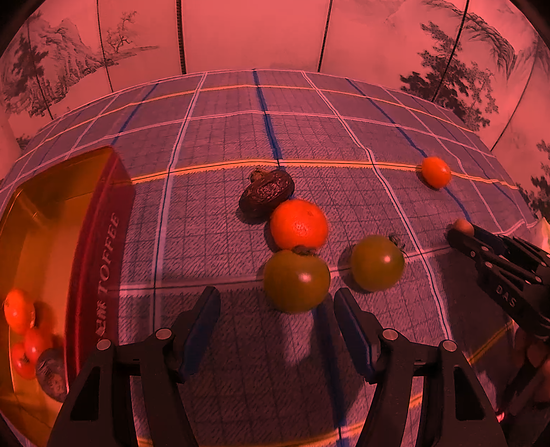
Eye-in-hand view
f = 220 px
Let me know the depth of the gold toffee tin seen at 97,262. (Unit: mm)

Maybe 99 millimetres.

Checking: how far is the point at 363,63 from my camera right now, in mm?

It's about 602 millimetres away.

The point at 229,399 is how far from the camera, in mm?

Looks like 91 millimetres.

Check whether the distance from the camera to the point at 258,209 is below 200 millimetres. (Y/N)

Y

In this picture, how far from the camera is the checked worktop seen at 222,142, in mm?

Approximately 215 millimetres.

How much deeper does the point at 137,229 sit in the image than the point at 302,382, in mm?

Estimated 49 millimetres.

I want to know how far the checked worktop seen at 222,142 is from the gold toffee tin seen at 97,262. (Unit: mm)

Best guess: 168 millimetres.

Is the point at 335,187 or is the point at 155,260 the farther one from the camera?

The point at 335,187, I'd say.

